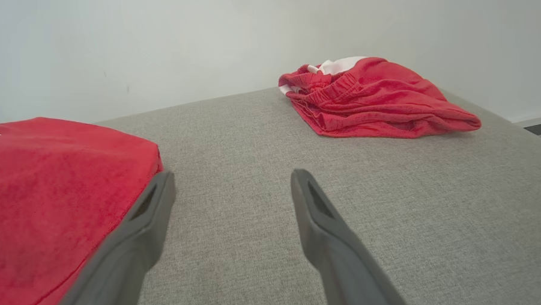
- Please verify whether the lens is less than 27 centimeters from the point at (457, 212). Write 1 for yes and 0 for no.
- 1
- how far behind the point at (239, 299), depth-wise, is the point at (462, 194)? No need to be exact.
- 6 centimeters
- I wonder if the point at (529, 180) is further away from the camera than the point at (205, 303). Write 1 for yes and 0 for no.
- 1
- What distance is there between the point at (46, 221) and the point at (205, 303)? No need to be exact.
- 11 centimeters
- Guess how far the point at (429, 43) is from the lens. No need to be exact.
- 68 centimeters
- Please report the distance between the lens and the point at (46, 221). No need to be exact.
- 16 centimeters
